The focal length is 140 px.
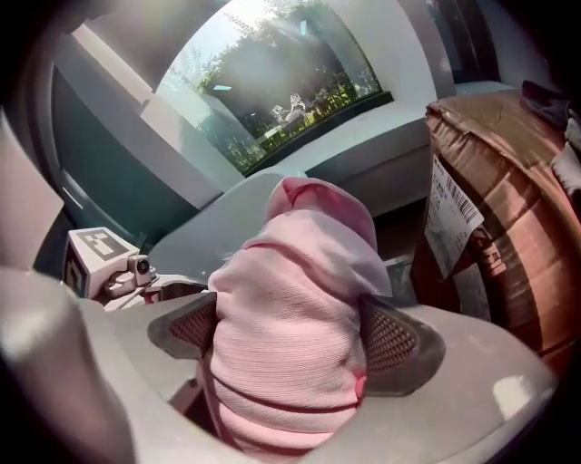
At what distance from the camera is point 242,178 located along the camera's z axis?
0.649 metres

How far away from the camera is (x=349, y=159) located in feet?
1.195

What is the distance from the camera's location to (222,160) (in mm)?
568

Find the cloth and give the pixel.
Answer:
[290, 362]

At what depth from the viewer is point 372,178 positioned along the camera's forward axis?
1.320 ft

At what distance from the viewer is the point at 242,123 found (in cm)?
60.0

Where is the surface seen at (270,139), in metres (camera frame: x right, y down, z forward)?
(-0.097, -0.500, 0.665)

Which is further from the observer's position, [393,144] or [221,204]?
[221,204]

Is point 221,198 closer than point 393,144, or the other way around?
point 393,144

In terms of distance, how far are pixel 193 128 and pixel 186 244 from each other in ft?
2.176

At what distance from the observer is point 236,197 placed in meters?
0.473

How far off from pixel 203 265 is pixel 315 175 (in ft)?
3.221

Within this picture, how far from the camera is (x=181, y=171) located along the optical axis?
1.449 feet

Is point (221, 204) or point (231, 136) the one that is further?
point (231, 136)

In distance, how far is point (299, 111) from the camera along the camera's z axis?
1.809ft

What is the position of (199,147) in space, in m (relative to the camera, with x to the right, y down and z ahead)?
(-0.382, -0.353, 0.467)

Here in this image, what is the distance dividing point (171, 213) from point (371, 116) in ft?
4.279

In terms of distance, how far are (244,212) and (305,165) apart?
287 mm
